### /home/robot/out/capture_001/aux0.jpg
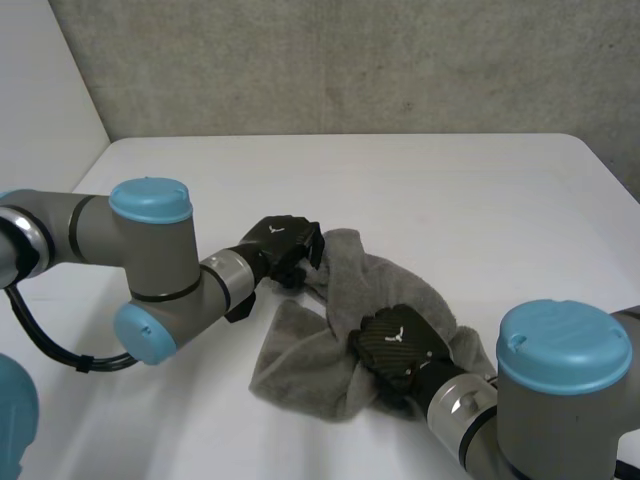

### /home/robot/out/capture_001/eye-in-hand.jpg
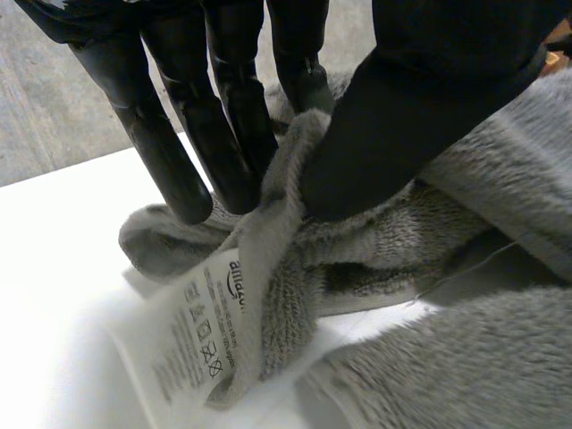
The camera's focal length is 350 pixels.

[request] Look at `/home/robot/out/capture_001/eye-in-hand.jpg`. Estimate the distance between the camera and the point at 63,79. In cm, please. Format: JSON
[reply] {"value_cm": 50.8}
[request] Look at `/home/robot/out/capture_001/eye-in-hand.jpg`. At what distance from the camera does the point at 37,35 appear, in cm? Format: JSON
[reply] {"value_cm": 47.7}
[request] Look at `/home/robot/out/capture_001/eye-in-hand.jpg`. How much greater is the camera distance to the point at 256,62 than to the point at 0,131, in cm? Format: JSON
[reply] {"value_cm": 27.3}
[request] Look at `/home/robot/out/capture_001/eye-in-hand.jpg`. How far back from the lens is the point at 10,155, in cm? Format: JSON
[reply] {"value_cm": 48.2}
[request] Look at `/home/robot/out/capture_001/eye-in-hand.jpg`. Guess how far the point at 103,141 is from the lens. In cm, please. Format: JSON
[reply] {"value_cm": 56.4}
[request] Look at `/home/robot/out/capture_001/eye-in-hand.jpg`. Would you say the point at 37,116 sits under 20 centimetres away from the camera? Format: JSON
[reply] {"value": false}
